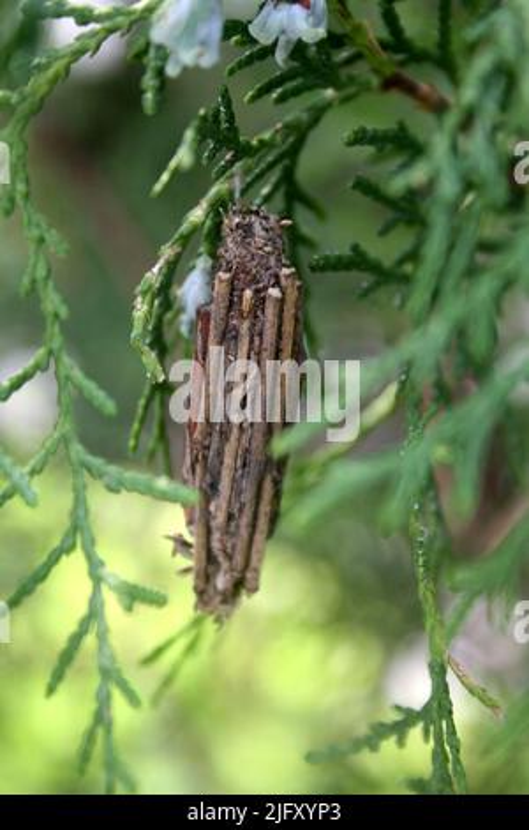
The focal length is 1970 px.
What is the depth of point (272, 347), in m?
0.197
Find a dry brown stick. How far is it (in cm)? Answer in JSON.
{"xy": [270, 484], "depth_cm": 20.5}
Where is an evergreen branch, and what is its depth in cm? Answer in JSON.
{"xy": [374, 737], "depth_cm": 20.1}
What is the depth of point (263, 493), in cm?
20.5
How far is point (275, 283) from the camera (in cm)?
19.7
